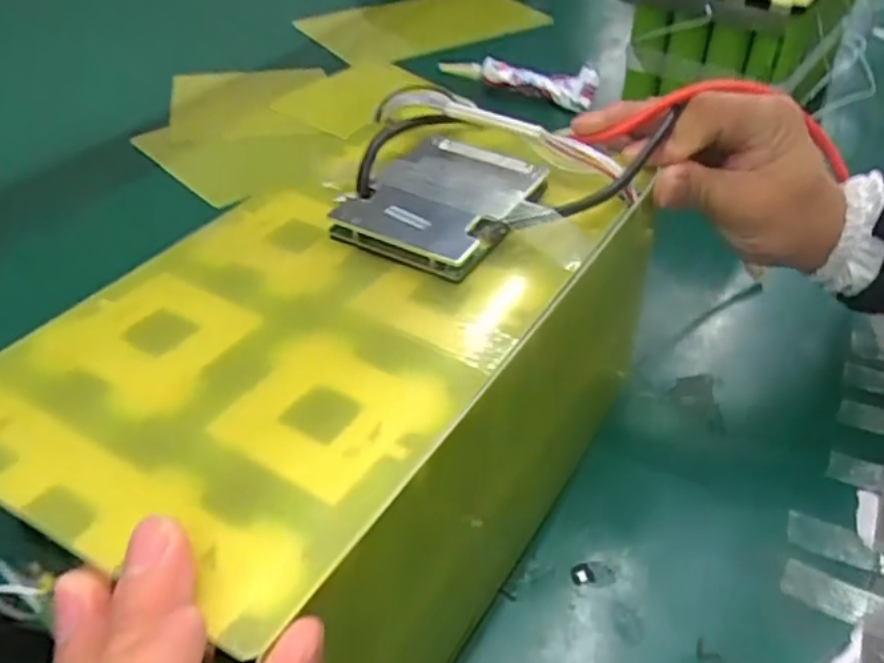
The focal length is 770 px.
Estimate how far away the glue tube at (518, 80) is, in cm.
76.3
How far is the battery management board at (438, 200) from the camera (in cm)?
32.0
